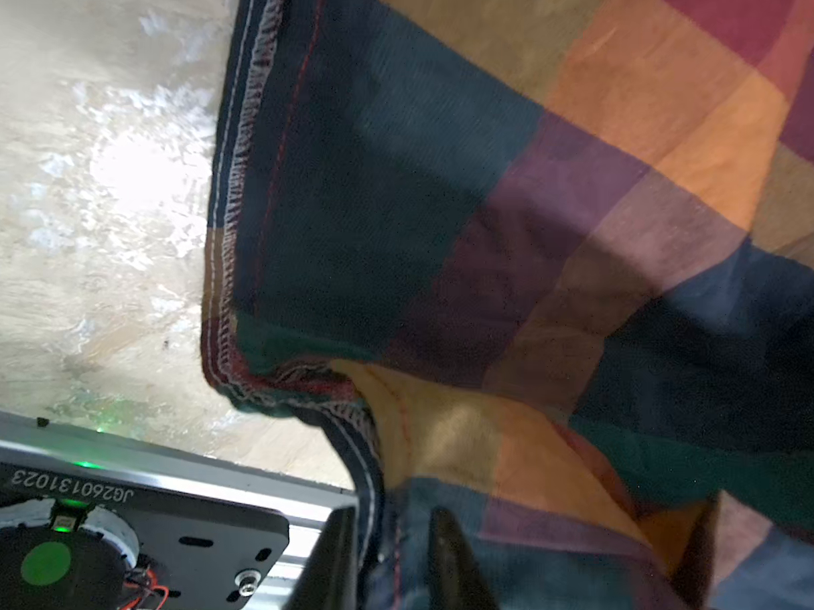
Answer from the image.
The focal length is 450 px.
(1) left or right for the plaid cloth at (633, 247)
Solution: right
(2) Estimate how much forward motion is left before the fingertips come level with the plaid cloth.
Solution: 3.8 inches
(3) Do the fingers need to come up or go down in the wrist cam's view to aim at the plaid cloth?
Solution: up
